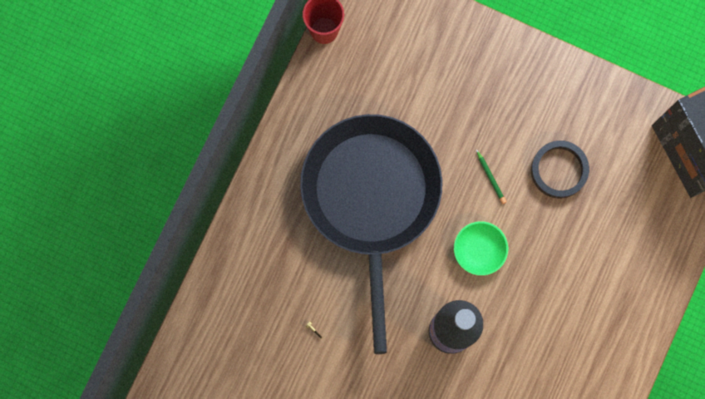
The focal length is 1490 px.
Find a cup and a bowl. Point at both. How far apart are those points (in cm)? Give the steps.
Cup: at (323, 19), depth ≈ 259.3 cm
Bowl: at (480, 248), depth ≈ 253.5 cm
Offset in the image plane ≈ 47.9 cm
Depth offset = 259.3 - 253.5 = 5.8 cm
Distance = √(offset in the image plane² + depth offset²) = √(47.9² + 5.8²) = 48.2 cm
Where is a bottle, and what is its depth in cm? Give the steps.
Location: (456, 327)
Opposite edges: (439, 310), (472, 344)
Apparent size = √((472 - 439)² + (344 - 310)²) = 47 px
Physical size ≈ 7.3 cm
Distance = focal length × physical size / apparent size = 1490 × 7.3 / 47 = 231.4 cm
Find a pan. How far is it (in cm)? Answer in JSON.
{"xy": [372, 193], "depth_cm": 254.8}
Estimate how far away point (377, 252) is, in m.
2.492
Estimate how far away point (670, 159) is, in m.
2.557
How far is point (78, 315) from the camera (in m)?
3.297
